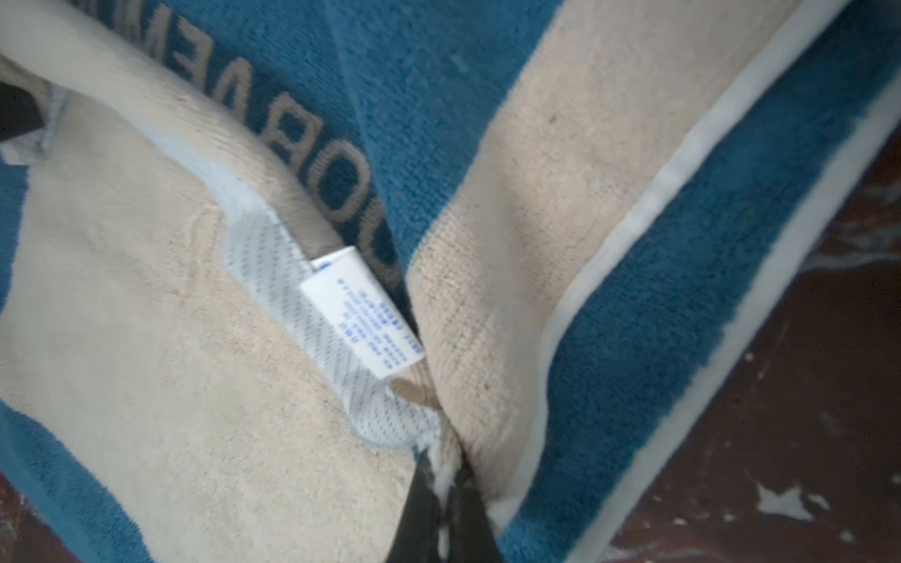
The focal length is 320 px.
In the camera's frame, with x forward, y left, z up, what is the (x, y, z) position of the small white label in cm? (9.7, 2.9, -0.2)
